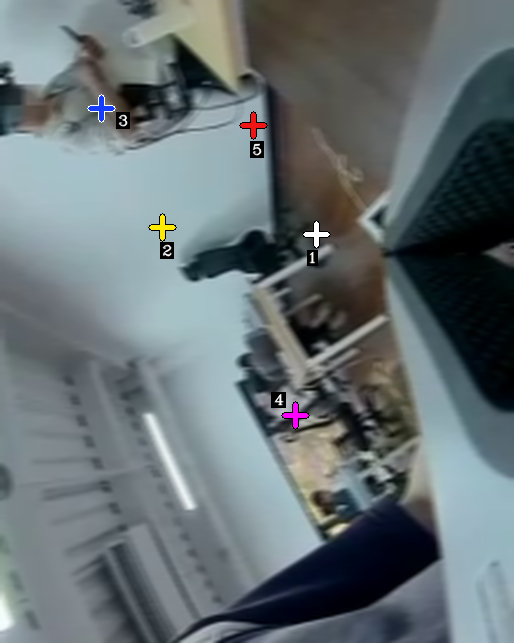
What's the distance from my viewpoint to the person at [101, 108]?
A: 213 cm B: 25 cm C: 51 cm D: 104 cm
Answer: D
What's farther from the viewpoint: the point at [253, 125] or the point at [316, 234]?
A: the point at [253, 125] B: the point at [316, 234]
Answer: B
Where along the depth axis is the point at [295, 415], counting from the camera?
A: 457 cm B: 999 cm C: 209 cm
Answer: A
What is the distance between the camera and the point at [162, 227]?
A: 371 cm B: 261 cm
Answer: B
